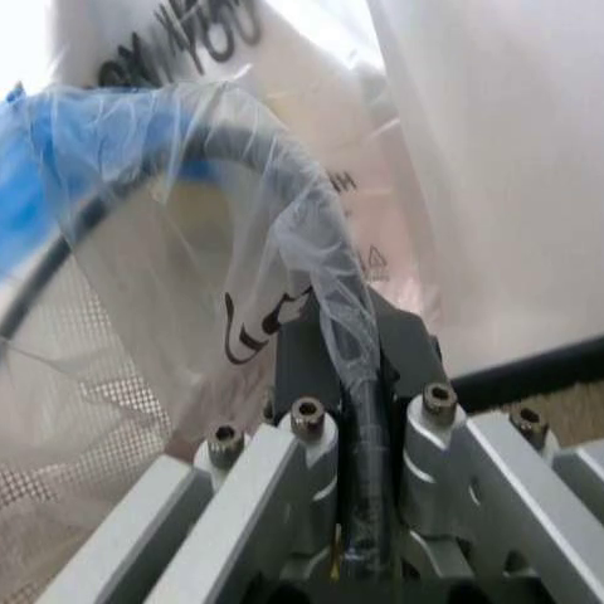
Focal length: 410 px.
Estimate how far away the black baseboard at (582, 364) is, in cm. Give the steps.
Real size: about 4.1 cm
Edges: (576, 345), (587, 381)
Size in pixels = sqrt((587 - 576)^2 + (381 - 345)^2) = 38 px
Depth = focal length * real size / size in pixels = 410 * 4.1 / 38 = 44.2 cm
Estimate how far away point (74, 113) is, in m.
0.155
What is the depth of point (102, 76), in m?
0.349
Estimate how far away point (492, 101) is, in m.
0.343
